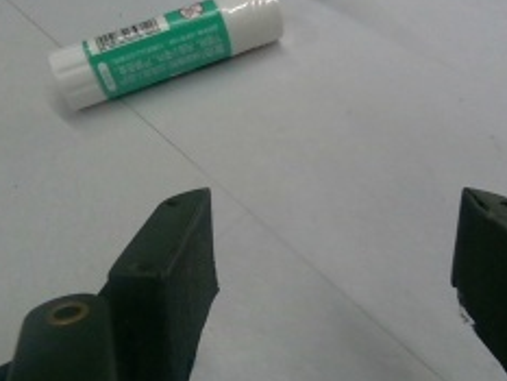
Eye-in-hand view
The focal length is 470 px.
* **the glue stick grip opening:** 2.5 centimeters
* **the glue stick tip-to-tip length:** 9.5 centimeters
